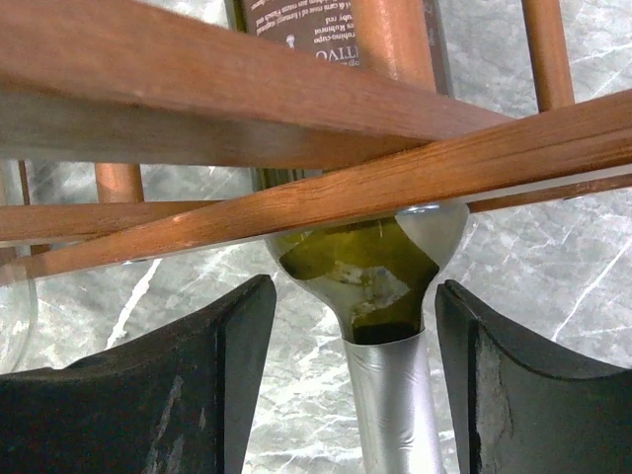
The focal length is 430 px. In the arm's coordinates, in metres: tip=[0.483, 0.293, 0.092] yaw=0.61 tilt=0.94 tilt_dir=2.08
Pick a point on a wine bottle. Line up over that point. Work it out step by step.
Wine bottle: pixel (370, 267)
Going straight down, the gripper lands at: (355, 288)
Gap right in the picture: about 0.002 m
Gap up in the picture: about 0.007 m
Picture right, in the arm's axes = (cos(yaw), sin(yaw)) = (cos(0.61), sin(0.61)) = (0.820, 0.573)
Picture up, in the arm's axes = (-sin(yaw), cos(yaw)) = (-0.573, 0.820)
Move = gap right * picture right + gap up * picture up = 0.002 * (0.820, 0.573) + 0.007 * (-0.573, 0.820) = (-0.002, 0.007) m
Goal = tip + move = (0.483, 0.293) + (-0.002, 0.007) = (0.481, 0.300) m
Distance to move = sqrt((-0.002)^2 + 0.007^2) = 0.007 m
Already lined up (within 0.02 m)? 0.007 < 0.02, so yes
